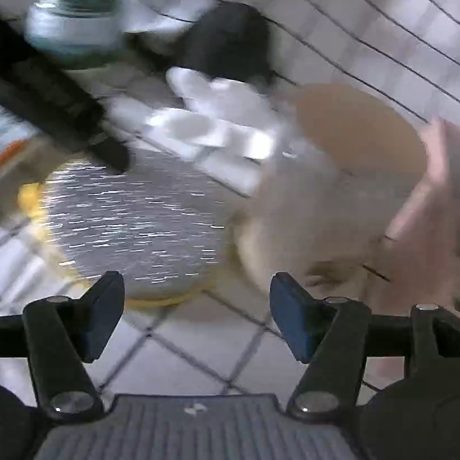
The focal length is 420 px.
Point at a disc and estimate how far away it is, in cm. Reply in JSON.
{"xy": [134, 219], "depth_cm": 21.6}
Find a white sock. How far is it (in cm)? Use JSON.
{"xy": [218, 119], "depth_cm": 28.8}
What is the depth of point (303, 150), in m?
0.165
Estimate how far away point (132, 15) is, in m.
0.385
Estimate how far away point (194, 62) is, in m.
0.297
